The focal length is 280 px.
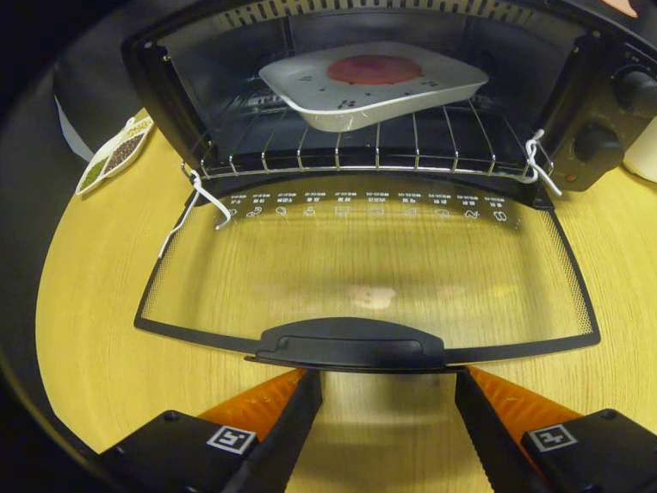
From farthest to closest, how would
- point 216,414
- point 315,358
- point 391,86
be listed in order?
point 391,86 > point 315,358 > point 216,414

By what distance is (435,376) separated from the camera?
13.4cm

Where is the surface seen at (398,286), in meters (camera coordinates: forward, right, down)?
(0.163, 0.042, 0.028)

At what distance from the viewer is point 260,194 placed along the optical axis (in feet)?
0.741

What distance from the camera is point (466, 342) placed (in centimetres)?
13.8

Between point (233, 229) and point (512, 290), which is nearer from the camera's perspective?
point (512, 290)

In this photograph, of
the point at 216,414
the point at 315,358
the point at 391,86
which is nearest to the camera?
the point at 216,414

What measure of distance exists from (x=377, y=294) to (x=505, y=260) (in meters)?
0.091

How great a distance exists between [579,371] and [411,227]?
0.554 ft

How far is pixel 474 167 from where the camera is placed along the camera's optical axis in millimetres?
163

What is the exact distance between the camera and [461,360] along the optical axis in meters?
0.125

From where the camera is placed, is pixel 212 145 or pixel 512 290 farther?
pixel 212 145

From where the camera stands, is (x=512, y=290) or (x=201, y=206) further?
(x=201, y=206)

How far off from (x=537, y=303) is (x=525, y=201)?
8.6 centimetres

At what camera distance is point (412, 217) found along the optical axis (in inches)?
7.41

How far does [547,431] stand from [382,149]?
198 millimetres

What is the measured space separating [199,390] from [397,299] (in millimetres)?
155

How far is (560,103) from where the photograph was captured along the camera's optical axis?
3.97 inches

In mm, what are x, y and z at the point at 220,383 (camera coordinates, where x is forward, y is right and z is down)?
(151, -78, 99)

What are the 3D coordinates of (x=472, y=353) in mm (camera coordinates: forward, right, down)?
(127, 76, 69)

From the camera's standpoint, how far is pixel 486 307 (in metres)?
0.145

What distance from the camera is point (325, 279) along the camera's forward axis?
173mm

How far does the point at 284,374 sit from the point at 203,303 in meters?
0.084
